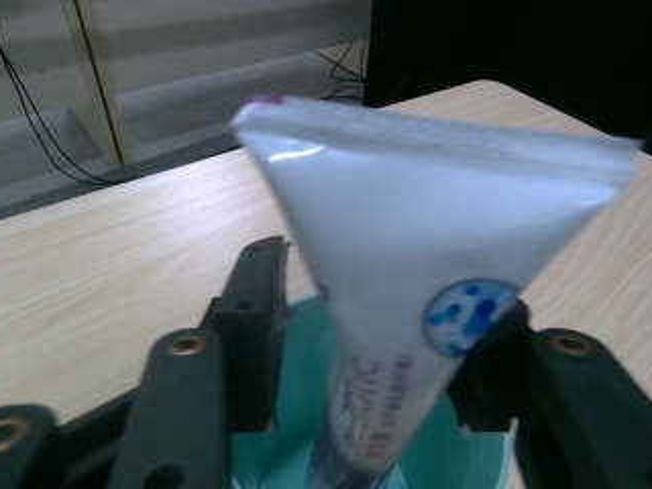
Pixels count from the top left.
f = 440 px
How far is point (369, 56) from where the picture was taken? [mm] It's 1368 millimeters away.
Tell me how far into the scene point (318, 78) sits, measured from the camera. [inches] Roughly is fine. Roughly 81 inches from the viewpoint.
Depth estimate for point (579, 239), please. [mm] Roughly 357 millimeters.
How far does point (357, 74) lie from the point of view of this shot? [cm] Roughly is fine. The depth is 214 centimeters.
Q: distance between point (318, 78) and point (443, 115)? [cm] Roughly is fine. I'd say 170 centimeters.
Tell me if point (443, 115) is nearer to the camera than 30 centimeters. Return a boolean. false
